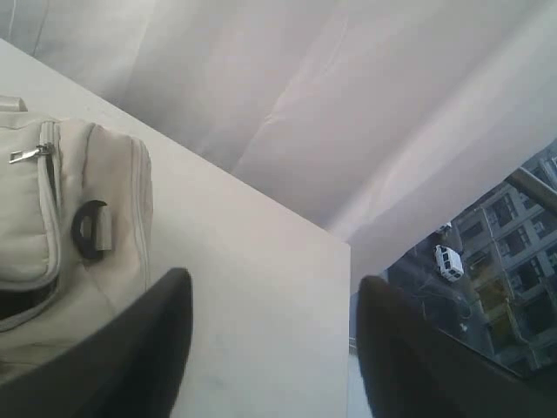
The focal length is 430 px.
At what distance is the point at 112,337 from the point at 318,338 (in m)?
0.603

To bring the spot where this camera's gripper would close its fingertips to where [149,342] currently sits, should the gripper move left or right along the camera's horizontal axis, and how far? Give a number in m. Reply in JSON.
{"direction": "left", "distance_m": 0.024}

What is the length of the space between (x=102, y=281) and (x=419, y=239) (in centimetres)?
67.5

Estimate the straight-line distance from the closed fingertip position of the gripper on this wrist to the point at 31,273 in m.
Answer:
0.248

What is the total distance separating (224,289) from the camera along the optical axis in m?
0.610

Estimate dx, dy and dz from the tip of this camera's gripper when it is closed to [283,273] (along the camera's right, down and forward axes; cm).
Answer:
(1.0, 10.0, 57.3)

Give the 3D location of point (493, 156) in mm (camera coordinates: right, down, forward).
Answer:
(366, -60, 733)

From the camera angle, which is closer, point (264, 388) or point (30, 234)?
point (30, 234)

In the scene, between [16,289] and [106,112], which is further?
[106,112]

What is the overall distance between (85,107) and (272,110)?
0.307 metres

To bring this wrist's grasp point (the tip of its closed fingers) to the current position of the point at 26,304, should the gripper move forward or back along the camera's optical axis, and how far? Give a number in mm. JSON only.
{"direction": "forward", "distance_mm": 164}

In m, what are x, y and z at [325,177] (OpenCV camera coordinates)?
(0.091, -0.028, 0.827)

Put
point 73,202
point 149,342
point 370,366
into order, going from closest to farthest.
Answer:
1. point 149,342
2. point 370,366
3. point 73,202

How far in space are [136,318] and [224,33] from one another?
2.193 ft

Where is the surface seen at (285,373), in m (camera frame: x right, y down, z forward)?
(0.010, 0.242, 0.575)

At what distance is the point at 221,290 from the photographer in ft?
1.996

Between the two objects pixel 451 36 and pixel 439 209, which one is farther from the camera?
pixel 439 209

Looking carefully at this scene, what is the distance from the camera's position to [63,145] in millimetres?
382

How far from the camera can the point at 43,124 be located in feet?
1.278

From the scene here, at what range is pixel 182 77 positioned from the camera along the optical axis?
2.457 ft

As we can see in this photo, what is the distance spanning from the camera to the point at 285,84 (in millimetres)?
726

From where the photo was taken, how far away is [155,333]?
0.086 meters

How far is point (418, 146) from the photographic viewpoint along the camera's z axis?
0.745m

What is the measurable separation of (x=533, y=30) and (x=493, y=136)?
0.170 m

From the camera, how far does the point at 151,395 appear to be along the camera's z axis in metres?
0.086

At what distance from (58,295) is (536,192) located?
1249 mm

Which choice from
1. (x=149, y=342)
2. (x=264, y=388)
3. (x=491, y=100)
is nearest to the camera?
(x=149, y=342)
